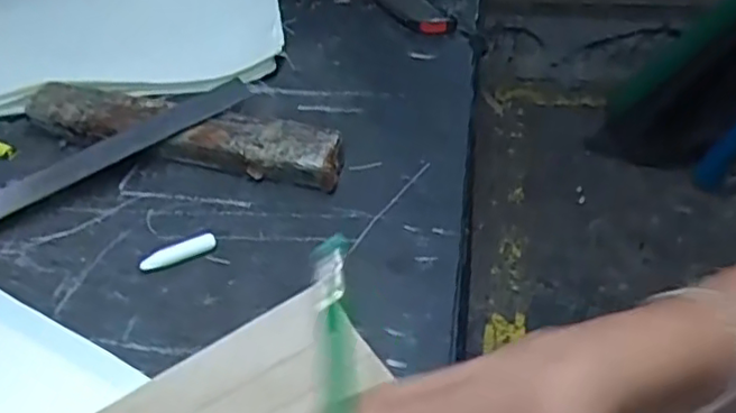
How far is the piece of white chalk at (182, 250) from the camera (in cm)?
48.5
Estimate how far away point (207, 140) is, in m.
0.541
